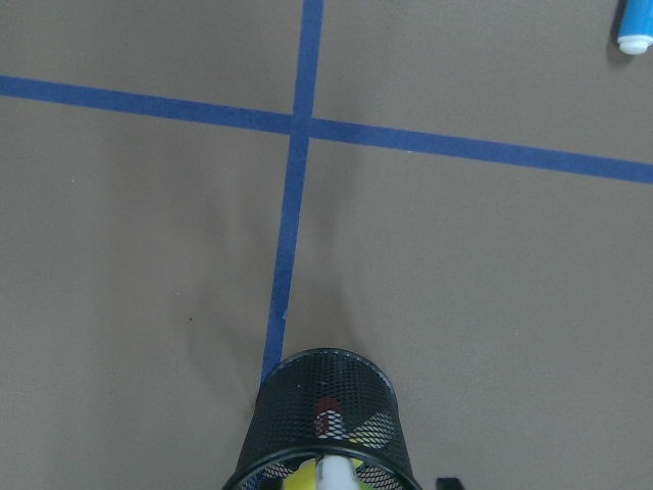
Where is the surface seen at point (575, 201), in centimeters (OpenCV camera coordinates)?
(13.2, -2.4, 25.0)

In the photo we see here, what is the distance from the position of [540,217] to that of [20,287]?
28.7 centimetres

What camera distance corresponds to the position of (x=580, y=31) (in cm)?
23.3

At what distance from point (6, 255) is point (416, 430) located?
0.252 meters

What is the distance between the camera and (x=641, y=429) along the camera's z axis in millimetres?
276

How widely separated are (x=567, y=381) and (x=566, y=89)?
16.0 centimetres

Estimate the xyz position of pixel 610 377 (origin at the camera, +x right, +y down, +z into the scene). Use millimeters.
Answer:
(162, 74, 269)

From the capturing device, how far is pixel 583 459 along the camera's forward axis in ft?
0.919

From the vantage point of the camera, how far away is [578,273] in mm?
257

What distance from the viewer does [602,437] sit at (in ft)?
0.909

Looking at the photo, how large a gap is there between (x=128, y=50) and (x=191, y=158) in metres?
0.061

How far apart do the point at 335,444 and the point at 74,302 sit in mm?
172

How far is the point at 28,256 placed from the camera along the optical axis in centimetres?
26.0

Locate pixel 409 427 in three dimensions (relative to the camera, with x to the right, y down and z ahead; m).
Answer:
(0.049, 0.106, 0.278)

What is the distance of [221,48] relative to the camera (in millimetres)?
237

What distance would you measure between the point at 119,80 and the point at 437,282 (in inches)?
7.75

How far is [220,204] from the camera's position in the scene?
253 mm

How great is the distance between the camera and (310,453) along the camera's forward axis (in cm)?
18.4

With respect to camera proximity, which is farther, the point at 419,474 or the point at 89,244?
the point at 419,474

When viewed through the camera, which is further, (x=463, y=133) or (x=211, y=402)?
(x=211, y=402)

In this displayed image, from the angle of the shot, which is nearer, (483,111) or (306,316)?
(483,111)
